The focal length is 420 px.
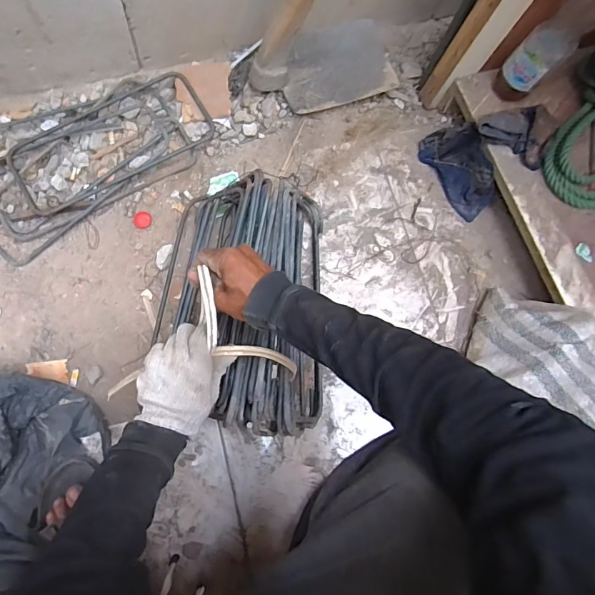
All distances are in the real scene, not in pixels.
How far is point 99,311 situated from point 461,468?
57.6 cm

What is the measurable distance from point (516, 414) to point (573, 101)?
2.346ft

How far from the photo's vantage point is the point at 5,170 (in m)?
0.653

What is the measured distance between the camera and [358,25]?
0.793m

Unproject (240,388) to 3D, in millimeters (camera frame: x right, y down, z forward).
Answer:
(-81, 121, 557)

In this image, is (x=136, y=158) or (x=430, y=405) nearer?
(x=430, y=405)

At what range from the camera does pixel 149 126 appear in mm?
729

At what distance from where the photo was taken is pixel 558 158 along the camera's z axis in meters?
0.734

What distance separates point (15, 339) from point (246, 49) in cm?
67.3

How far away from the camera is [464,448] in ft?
0.985

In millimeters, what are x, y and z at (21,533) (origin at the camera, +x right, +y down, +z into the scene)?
(-248, 211, 346)

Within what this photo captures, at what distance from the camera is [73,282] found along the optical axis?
2.158ft

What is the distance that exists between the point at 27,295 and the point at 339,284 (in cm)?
53.1

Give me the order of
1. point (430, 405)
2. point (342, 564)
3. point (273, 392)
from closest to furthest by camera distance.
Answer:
point (430, 405) < point (342, 564) < point (273, 392)

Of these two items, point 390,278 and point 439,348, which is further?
point 390,278

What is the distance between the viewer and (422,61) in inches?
34.51

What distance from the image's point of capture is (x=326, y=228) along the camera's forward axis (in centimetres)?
74.8

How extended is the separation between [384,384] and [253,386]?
0.830 ft

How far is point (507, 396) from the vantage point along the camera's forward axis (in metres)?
0.313

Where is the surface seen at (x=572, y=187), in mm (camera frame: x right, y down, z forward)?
(433, -181, 741)

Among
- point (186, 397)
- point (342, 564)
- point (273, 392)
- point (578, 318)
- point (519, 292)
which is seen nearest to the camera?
point (342, 564)

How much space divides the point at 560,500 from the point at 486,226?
611mm

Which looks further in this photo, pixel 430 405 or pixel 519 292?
pixel 519 292
